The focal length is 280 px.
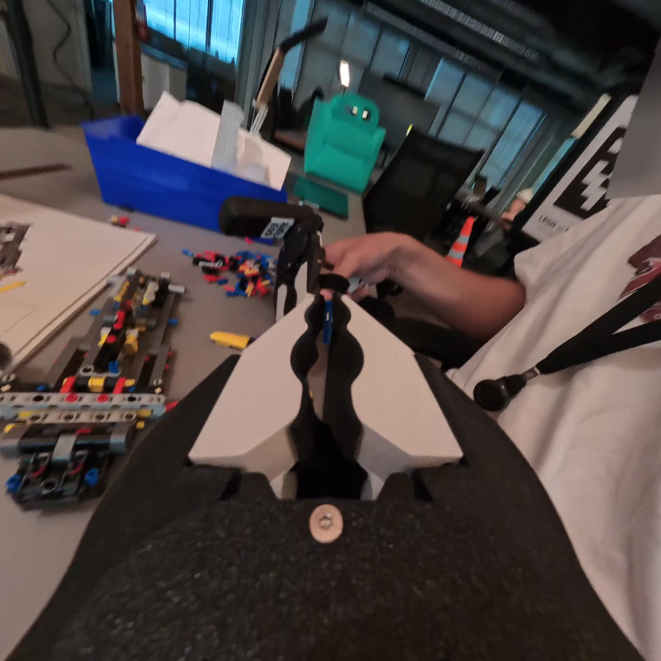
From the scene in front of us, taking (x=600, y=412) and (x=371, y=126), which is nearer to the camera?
(x=600, y=412)

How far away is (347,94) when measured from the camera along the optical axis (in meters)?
1.076

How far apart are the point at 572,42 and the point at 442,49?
1929 mm

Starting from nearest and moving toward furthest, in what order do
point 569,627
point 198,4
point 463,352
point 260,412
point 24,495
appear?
point 569,627 < point 260,412 < point 24,495 < point 463,352 < point 198,4

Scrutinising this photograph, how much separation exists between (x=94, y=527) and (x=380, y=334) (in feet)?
0.300

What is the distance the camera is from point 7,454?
0.495ft

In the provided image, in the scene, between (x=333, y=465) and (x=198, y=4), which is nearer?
(x=333, y=465)

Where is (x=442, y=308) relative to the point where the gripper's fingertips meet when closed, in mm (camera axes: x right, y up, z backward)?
(166, 18, -258)

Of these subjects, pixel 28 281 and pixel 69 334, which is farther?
pixel 28 281

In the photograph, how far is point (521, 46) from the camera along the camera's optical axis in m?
4.305

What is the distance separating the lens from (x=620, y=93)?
520 mm

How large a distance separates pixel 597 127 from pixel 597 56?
19.602 feet

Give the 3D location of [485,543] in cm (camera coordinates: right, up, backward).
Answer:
(2.6, -3.6, -4.7)

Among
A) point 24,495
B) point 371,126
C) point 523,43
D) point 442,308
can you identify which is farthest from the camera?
point 523,43

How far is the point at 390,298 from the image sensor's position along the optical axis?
1.743 meters

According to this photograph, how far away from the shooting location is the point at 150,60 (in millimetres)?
3695

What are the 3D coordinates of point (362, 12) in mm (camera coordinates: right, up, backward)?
(568, 5604, -4894)

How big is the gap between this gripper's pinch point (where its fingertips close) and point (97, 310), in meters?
0.258

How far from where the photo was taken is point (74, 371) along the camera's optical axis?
216mm

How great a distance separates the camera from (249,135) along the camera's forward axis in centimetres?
50.9

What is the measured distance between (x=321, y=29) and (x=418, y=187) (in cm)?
79.8

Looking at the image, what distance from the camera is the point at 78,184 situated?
17.85 inches

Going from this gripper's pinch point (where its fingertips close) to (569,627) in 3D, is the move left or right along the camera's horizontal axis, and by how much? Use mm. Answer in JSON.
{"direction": "right", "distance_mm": 34}

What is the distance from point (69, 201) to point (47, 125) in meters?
0.386

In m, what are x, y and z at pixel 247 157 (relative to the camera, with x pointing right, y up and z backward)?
(-0.144, 0.299, -0.479)

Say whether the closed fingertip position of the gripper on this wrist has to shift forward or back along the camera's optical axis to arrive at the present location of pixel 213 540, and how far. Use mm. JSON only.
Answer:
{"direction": "back", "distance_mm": 105}

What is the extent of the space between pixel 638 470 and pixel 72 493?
332 mm
